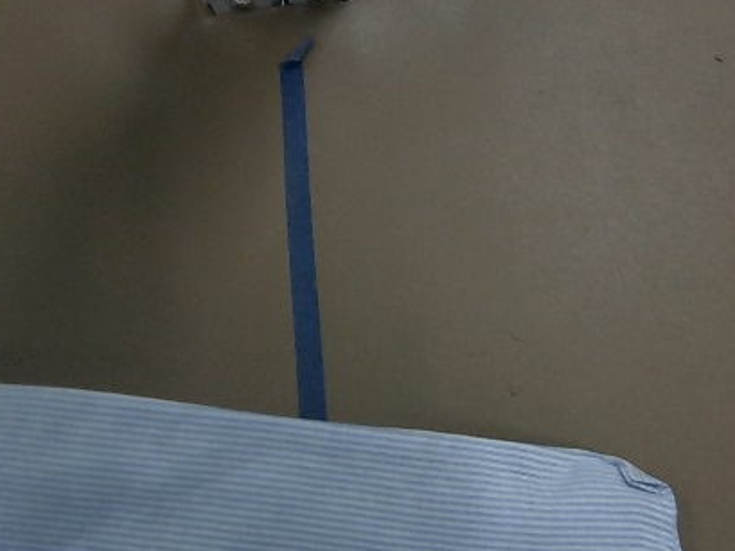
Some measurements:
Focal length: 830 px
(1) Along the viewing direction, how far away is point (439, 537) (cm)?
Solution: around 28.3 centimeters
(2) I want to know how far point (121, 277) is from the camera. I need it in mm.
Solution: around 336 millimeters
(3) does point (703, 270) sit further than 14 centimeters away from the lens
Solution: yes
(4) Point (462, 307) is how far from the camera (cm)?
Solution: around 31.9 centimeters
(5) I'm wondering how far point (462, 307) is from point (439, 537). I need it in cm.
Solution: around 8.6 centimeters
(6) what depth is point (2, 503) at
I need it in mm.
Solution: around 304 millimeters
